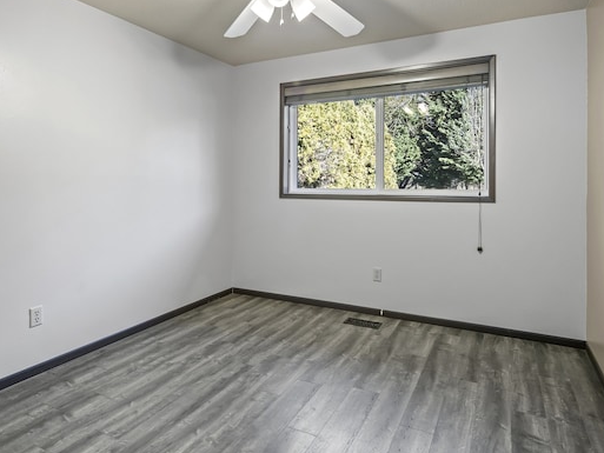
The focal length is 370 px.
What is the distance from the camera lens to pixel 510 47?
277cm

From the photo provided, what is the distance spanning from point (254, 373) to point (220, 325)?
933 mm

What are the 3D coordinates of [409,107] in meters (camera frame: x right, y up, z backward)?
(0.96, 1.06, -3.29)

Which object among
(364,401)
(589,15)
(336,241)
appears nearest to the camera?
(364,401)

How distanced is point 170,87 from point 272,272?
200 centimetres

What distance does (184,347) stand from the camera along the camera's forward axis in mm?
2799

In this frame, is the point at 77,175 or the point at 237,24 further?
the point at 77,175

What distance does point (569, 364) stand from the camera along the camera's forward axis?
2413 mm

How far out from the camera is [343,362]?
99.3 inches

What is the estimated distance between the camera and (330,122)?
3.70m

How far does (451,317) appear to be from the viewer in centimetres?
310

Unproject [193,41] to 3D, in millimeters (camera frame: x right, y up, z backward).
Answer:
(-943, 1616, -3282)

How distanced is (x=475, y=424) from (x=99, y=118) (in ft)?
9.91

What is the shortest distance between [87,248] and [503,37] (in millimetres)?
3440

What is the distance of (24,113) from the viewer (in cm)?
230

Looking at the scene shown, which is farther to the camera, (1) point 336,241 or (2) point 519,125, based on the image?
(1) point 336,241

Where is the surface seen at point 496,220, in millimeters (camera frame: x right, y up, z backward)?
(1524, 47, -2883)

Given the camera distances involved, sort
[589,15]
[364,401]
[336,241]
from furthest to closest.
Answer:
1. [336,241]
2. [589,15]
3. [364,401]

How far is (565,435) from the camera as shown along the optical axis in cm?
172

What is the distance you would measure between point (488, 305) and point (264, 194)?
2329mm

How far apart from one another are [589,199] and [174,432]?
9.52 feet

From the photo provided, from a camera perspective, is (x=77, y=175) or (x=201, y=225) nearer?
(x=77, y=175)

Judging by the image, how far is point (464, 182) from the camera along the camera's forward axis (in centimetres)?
307
